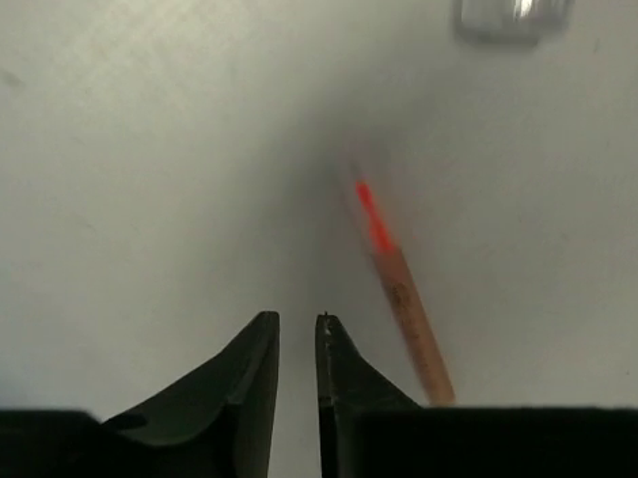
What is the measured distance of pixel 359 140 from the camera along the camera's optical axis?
192 millimetres

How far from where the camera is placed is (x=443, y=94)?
18.9 cm

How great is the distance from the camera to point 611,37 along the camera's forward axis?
0.615 ft

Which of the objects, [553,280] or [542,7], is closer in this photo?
[542,7]

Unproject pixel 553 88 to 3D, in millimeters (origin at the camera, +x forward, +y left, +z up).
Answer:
(191, -83, 53)

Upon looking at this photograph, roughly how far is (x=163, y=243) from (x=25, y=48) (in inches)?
3.04

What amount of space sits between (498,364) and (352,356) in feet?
0.477

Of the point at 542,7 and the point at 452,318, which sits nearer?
the point at 542,7

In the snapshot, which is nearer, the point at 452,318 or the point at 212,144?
the point at 212,144

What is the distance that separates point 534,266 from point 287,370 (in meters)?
0.109

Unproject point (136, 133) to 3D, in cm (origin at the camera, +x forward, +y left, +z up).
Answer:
(18.4, 6.3, 3.6)

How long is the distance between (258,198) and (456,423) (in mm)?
167

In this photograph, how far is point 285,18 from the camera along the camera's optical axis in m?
0.176

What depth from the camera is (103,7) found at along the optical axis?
170 millimetres

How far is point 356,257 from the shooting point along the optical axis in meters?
0.206

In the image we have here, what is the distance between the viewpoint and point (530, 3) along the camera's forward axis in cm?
18.1

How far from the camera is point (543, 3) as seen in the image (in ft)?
0.595

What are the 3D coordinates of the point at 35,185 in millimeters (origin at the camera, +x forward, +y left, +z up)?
(186, 99, 19)

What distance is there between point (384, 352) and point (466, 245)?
2.19 inches

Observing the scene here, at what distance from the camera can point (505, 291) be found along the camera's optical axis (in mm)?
217

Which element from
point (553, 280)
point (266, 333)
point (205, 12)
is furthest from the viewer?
point (553, 280)

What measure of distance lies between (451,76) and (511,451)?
0.567 ft

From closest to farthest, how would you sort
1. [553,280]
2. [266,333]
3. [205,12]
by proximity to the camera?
1. [266,333]
2. [205,12]
3. [553,280]
